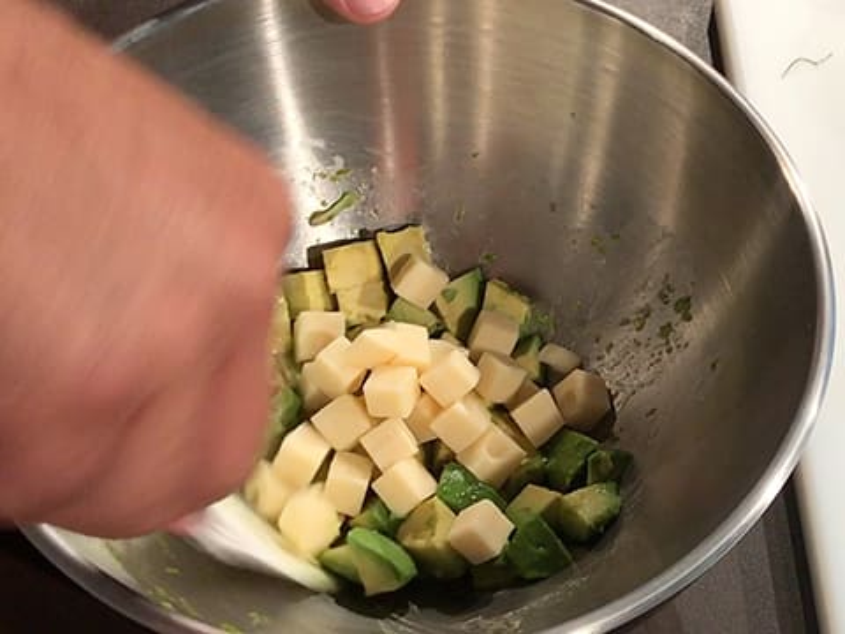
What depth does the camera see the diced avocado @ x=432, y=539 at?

624 millimeters.

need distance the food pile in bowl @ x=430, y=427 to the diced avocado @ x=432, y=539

approx 51 millimeters

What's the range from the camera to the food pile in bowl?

I'd say 663 millimeters.

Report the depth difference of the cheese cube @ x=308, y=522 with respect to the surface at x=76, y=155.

About 207 millimeters.

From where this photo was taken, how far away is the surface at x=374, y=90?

697 millimeters, roughly.

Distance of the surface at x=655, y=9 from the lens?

Maybe 774 millimeters.

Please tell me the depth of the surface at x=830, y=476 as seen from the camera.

I'd say 662 millimeters.

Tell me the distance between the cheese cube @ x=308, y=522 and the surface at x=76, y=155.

Close to 232 millimeters.

